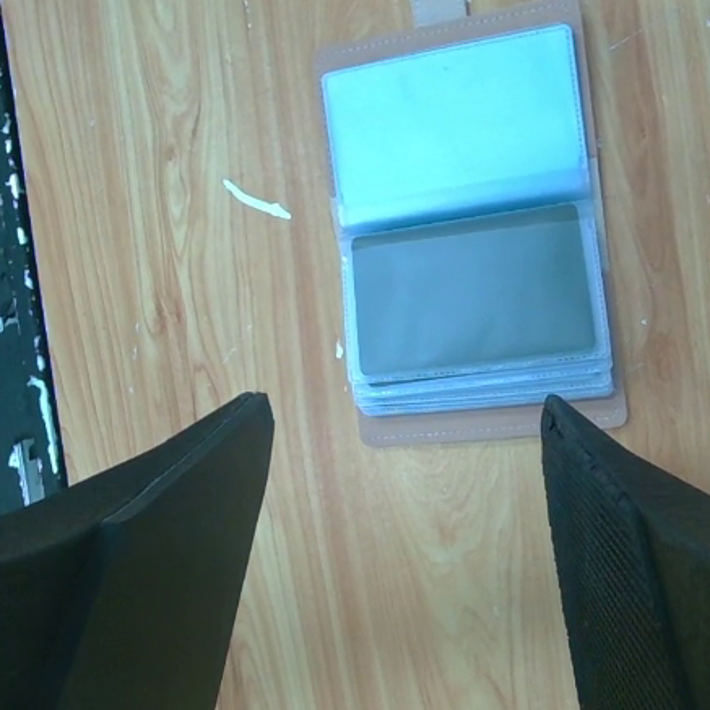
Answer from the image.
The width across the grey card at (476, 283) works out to 5 cm.
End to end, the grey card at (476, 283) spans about 9 cm.
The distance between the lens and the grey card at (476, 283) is 25 cm.
